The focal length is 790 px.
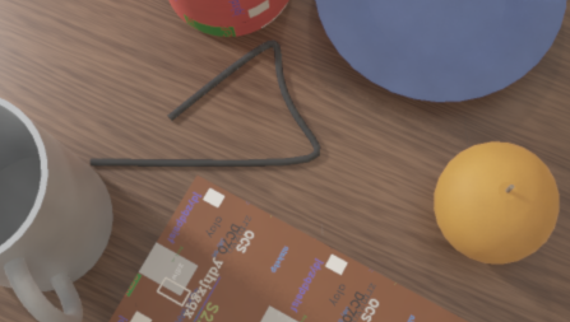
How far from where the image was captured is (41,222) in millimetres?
380

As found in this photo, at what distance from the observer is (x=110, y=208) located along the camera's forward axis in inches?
18.99

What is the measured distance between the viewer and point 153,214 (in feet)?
1.590

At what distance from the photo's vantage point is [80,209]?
16.76 inches

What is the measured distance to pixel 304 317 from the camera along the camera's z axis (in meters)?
0.445

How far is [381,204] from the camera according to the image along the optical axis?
47.8cm

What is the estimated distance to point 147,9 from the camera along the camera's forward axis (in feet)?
1.702

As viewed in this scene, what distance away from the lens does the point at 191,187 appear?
1.534 ft

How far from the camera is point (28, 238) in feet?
1.239
